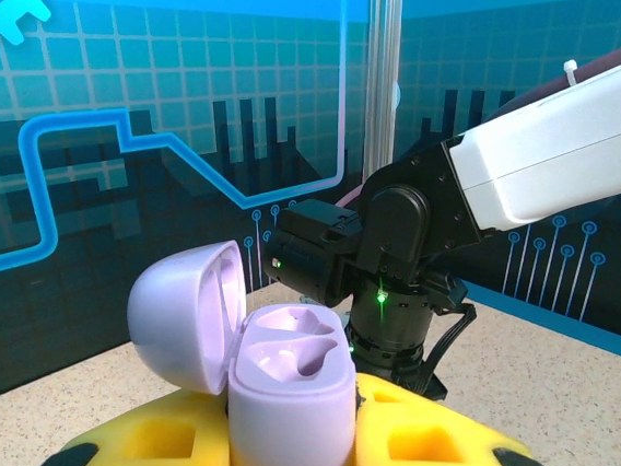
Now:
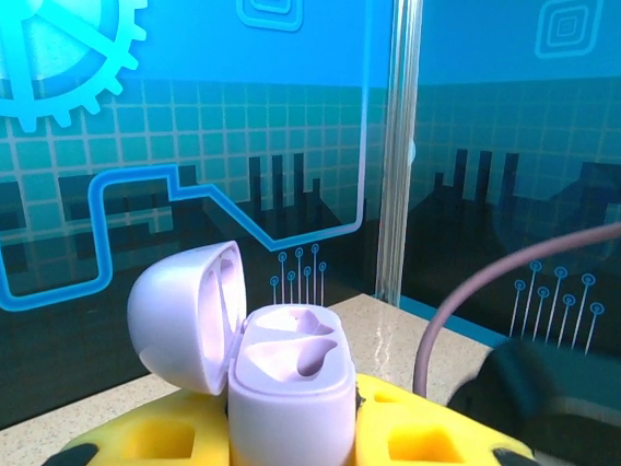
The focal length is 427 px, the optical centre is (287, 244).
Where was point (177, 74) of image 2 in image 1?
out of view
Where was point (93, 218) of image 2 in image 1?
[27, 173]
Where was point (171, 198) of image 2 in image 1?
[122, 149]
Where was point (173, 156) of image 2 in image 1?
[121, 99]
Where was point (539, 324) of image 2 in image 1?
[534, 278]
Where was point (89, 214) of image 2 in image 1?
[22, 169]
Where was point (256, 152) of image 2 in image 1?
[221, 95]
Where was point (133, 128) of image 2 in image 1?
[69, 64]
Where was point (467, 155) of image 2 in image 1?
[457, 97]
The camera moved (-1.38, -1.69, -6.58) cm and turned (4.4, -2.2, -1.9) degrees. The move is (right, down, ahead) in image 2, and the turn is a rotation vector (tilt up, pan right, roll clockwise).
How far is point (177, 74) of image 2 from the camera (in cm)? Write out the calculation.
Match in image 1: out of view, so can't triangulate
Depth by eye ≈ 54.9 cm
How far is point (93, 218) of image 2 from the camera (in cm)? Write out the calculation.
Match in image 1: (27, 173)
Lens distortion: small
With the camera's turn undone = (27, 173) rotated by (-4.4, 2.2, 1.9) degrees = (53, 200)
Parallax in x = 53 - 93 = -40 px
Pixels from centre = 53 - 287 = -234 px
Depth = (focal length * move right - pixels from centre * move ahead) / parallax = (427 * (-1.38) - (-234) * (-6.58)) / (-40) = (-589.26 - 1539.72) / (-40) = -2128.98 / (-40) = 53.2 cm
